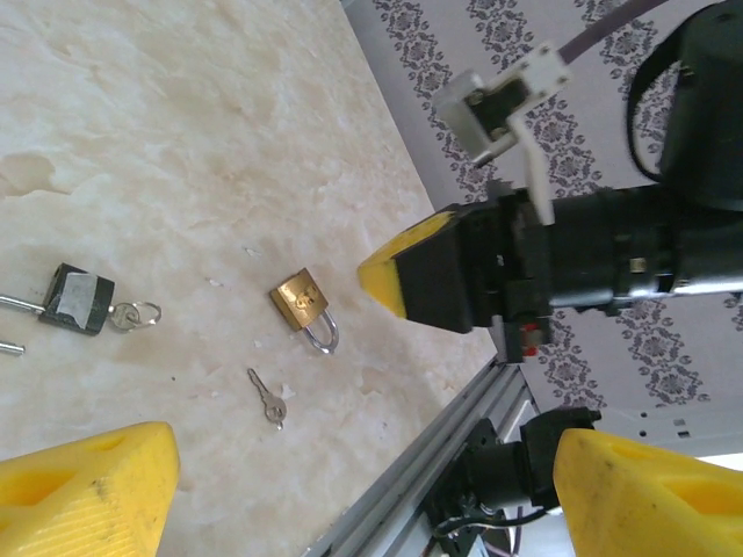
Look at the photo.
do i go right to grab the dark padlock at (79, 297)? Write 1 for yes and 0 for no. 0
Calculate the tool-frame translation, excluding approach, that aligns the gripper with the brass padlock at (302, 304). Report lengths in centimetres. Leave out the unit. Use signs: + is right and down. -5.3, 10.8
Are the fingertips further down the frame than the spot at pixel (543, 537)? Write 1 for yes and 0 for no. 0
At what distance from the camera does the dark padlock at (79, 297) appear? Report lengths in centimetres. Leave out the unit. 23.8
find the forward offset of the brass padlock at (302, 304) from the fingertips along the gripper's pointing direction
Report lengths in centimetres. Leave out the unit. 25.8
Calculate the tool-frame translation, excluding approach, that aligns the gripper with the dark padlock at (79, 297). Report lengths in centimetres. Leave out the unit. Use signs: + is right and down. -15.1, 4.0
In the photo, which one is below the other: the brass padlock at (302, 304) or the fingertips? the fingertips
